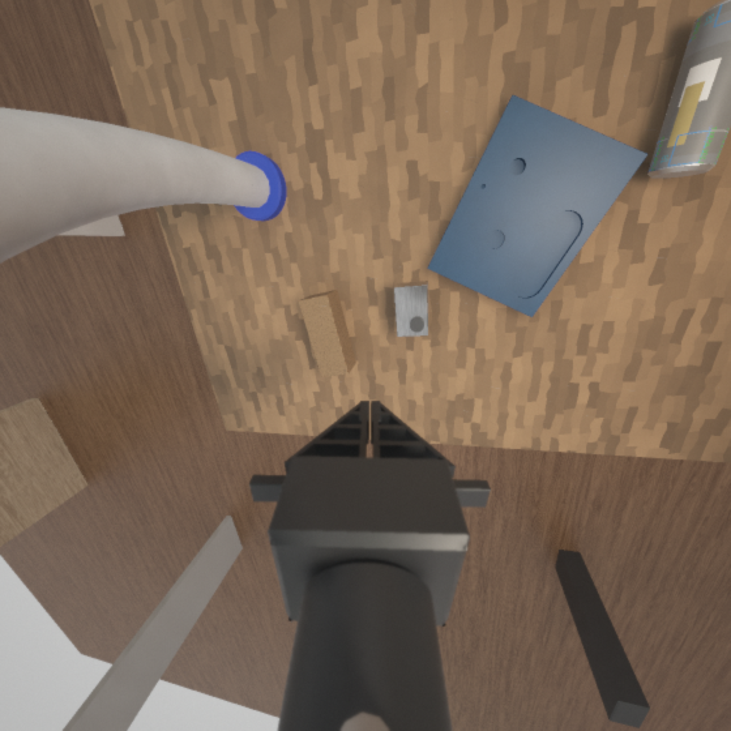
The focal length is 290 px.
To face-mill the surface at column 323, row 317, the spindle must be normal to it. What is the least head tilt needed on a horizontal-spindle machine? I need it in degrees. 90
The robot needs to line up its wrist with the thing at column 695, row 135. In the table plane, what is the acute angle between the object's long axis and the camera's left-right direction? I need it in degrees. 89
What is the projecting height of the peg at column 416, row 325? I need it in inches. 0.5
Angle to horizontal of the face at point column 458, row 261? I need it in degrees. 0
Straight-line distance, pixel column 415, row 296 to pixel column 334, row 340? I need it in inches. 5.6
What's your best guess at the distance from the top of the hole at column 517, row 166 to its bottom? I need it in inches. 0.3
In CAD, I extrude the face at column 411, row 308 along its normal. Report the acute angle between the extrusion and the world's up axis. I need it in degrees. 0
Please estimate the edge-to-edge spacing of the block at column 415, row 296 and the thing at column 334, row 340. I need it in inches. 3.6
